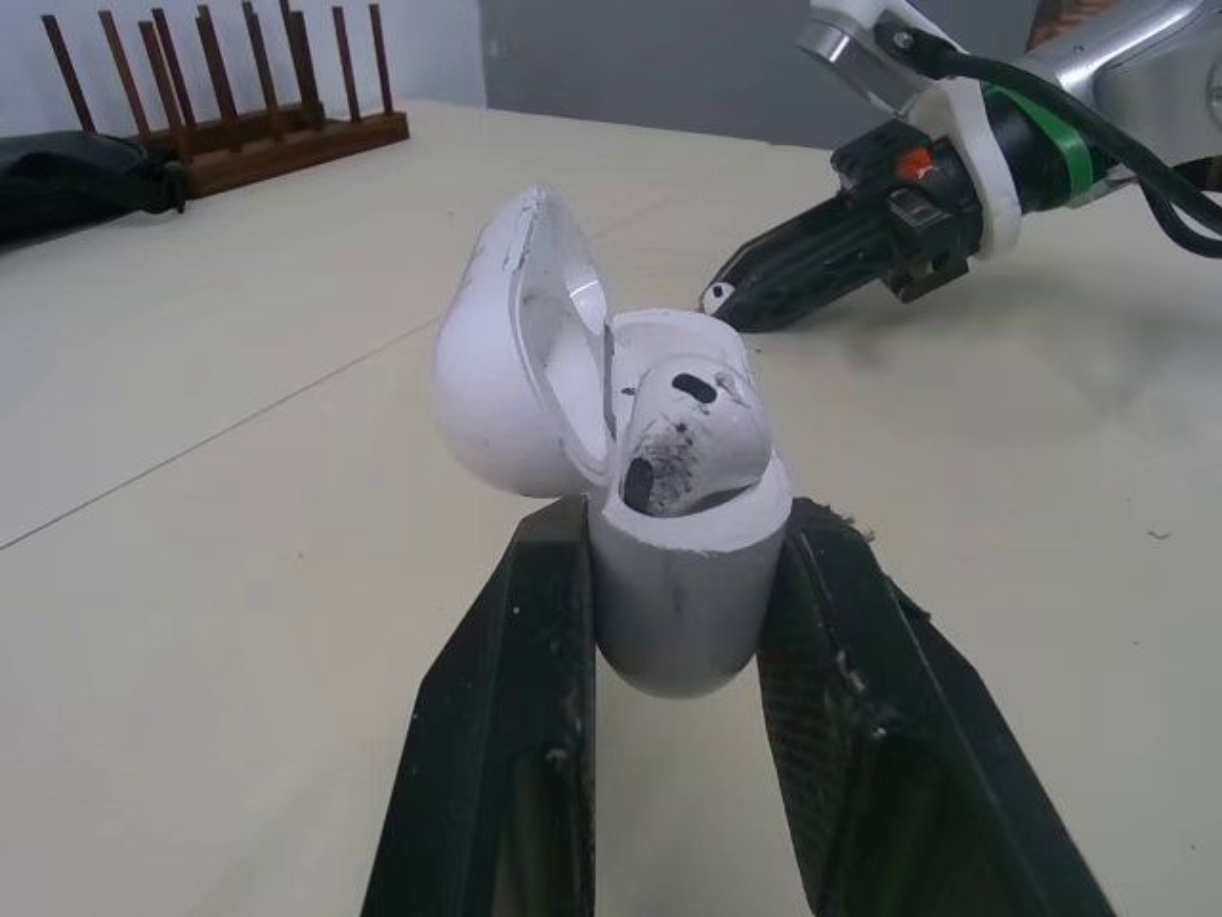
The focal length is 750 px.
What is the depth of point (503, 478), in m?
0.075
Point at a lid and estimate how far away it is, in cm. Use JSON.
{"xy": [524, 339], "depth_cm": 7.2}
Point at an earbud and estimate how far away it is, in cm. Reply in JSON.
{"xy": [697, 438], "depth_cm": 7.0}
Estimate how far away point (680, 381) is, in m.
0.073
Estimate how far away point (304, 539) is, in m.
0.211
